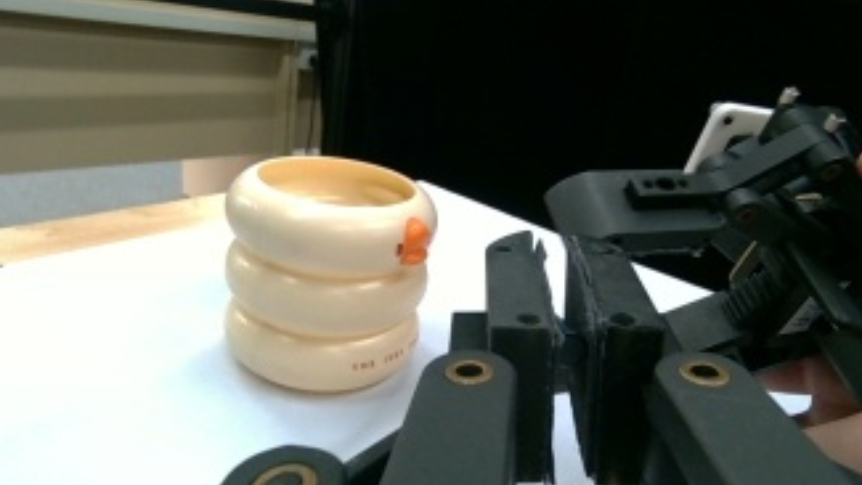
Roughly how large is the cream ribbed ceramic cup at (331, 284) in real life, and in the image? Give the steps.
Actual size: about 12.8 cm
Edges: (331, 157), (331, 390)
Apparent size = 390 - 157 = 233 px
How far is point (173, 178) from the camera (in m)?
1.89
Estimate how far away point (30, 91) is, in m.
1.26
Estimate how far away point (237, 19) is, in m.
1.40
